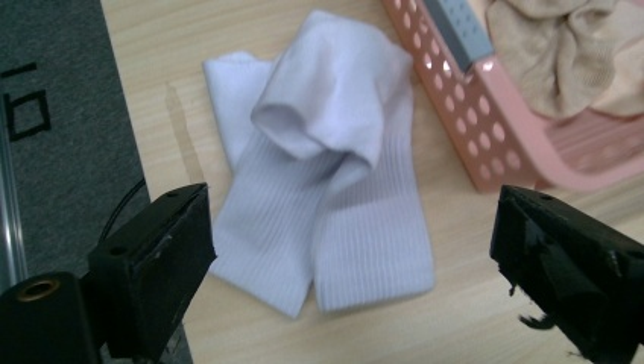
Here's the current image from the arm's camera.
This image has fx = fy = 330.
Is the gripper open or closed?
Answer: Open
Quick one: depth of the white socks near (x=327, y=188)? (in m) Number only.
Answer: 0.210
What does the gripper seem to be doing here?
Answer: It seems to be about to pick up the white socks, perhaps to put them in the basket.
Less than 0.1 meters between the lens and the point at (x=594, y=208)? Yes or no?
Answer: No.
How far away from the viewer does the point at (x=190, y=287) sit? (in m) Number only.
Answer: 0.082
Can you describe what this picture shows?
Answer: A pair of white ribbed socks lies on a light wooden table between two black gripper fingers, beside a pink basket with beige fabric items in it.
